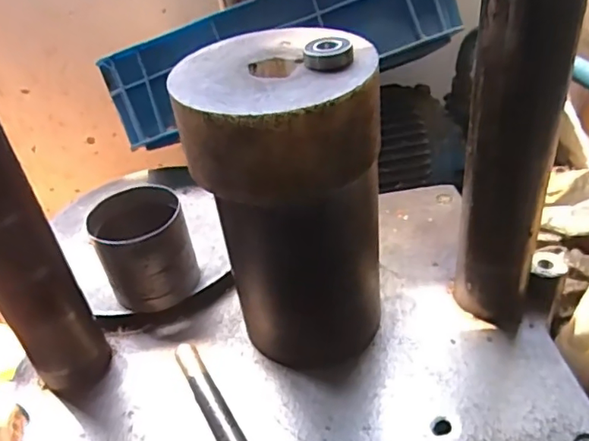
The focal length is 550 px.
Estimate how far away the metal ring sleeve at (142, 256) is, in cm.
54.9
